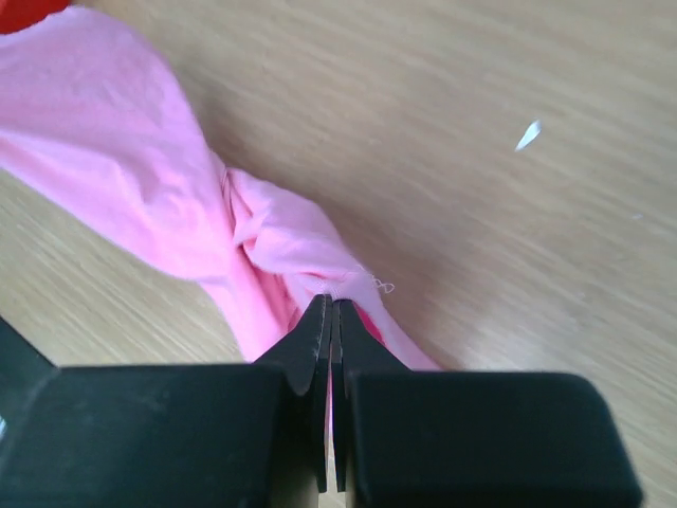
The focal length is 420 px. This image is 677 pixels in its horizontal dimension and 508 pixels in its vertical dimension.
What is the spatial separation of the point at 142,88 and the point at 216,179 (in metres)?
0.112

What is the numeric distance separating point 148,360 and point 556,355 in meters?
0.443

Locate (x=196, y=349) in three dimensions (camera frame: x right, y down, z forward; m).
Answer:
(-0.165, 0.110, 0.474)

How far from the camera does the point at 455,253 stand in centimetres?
39.9

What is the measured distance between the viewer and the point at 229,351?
462 millimetres

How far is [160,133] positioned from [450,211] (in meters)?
0.286

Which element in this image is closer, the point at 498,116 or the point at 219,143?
the point at 498,116

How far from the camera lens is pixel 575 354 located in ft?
1.198

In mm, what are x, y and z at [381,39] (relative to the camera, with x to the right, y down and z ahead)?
(43, -224, 430)

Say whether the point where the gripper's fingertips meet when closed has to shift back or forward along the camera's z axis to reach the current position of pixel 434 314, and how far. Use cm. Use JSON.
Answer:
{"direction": "forward", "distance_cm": 25.2}

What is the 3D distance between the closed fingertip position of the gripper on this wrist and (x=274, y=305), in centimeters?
25.7

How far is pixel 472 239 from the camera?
395 mm

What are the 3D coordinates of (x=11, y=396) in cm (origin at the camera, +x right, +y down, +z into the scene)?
(-43.7, 19.0, 54.5)

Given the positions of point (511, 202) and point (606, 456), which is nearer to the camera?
point (606, 456)

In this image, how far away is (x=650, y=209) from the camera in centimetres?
35.5

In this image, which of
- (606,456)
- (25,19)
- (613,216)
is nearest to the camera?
(606,456)

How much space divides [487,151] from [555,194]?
7.4cm

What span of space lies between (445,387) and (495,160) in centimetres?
39.8

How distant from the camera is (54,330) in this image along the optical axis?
535mm

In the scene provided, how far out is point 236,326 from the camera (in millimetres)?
416

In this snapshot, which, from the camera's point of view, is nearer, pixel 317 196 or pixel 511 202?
pixel 511 202

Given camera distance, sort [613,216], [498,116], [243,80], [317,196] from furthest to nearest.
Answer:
1. [243,80]
2. [317,196]
3. [498,116]
4. [613,216]

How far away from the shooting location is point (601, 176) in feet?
1.203

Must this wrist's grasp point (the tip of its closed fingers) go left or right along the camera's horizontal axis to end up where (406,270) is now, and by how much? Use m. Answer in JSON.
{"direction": "right", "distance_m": 0.069}

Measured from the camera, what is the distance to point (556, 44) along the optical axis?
38.3cm

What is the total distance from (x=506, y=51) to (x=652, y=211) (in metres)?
0.197

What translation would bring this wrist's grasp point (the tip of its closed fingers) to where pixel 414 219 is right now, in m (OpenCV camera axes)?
(0.076, -0.052, 0.262)
